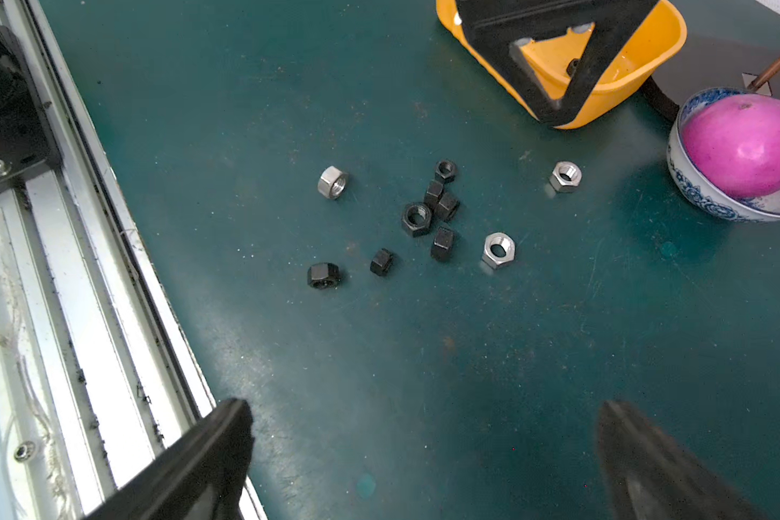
- Measure the sideways offset of the small silver nut seen at <565, 177> from the jaws. Answer in inches.
- For the small silver nut seen at <565, 177>: 5.4 in to the right.
- What's the approach distance from the fingertips to the black nut seen at <322, 273>? Answer in inches.
- 6.2 in in the pointing direction.
- Measured only along the gripper's pointing direction, how far away from the fingertips is the small silver nut seen at <565, 177>? Answer in inches.
- That'd be 10.0 in.
- Left/right offset of the black nut seen at <322, 273> with respect to the end effector? Answer in inches.
- Probably 2.8 in to the left.
